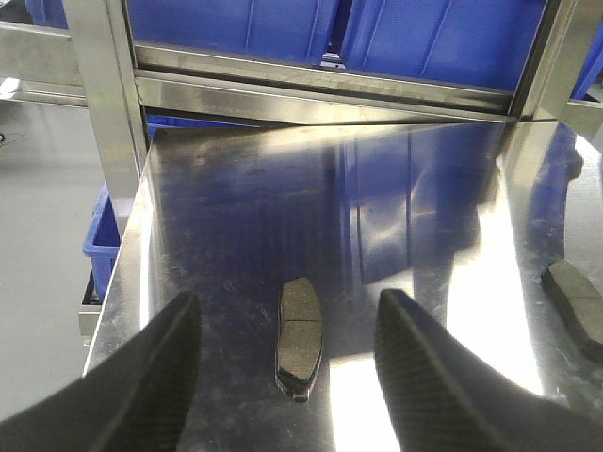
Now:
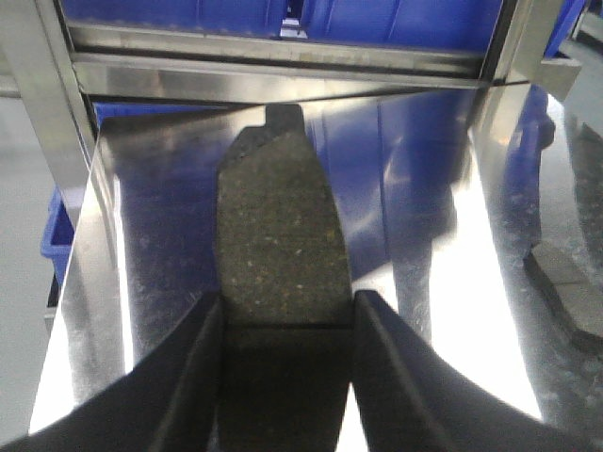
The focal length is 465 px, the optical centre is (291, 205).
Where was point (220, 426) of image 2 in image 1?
moved
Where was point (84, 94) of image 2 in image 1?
[141, 106]
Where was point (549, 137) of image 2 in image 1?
[577, 171]
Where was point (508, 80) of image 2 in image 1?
[535, 117]
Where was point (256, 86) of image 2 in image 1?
[296, 108]
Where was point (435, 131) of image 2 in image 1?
[462, 158]
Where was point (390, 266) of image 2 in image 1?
[411, 272]
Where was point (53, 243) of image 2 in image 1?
[94, 243]
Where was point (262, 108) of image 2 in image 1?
[300, 128]
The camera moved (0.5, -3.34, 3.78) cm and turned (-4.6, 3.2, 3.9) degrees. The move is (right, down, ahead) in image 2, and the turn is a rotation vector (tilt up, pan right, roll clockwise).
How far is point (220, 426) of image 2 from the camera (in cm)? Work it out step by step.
Same point in image 1: it moved, so can't triangulate
Depth by eye: about 11.7 cm
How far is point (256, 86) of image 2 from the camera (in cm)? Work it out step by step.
Same point in image 1: (296, 108)
Lens distortion: small
With the camera's turn undone = (296, 108) rotated by (4.6, -3.2, -3.9) degrees = (262, 69)
Shift in y = 69 - 86 = -17 px
Pixels from centre = 69 - 205 = -136 px
Depth = (focal length * move down - pixels from centre * move ahead) / shift = (465 * (-3.34) - (-136) * 3.78) / (-17) = (-1553.1 - (-514.08)) / (-17) = -1039.02 / (-17) = 61.1 cm
